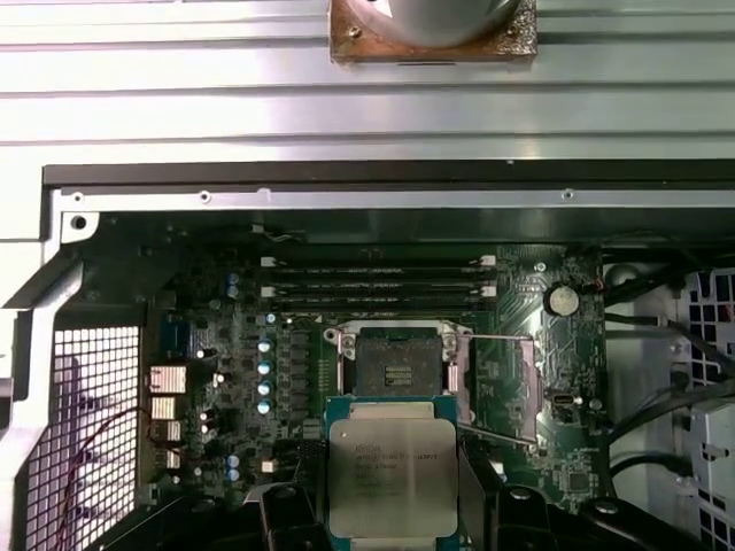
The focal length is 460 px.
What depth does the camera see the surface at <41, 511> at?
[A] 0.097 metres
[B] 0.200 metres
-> B
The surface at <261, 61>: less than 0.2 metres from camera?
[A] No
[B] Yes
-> A
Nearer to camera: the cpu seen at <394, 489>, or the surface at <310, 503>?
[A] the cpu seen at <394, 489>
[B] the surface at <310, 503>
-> B
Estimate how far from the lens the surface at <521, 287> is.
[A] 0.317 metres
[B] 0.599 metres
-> A
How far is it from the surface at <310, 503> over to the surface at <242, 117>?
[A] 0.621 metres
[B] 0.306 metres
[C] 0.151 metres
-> B
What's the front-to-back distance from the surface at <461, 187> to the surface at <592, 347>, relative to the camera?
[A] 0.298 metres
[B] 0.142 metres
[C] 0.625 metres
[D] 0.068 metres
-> B
